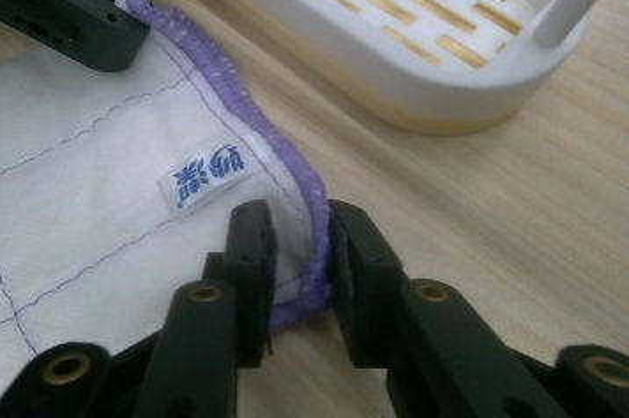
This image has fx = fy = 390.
<question>Which half of the picture (left or right) would you mask so that the part of the cloth at column 48, row 246 disappears?</question>
<answer>left</answer>
<question>Would the cloth at column 48, row 246 appear on the left or right if this photo were shown unmirrored?</question>
<answer>left</answer>
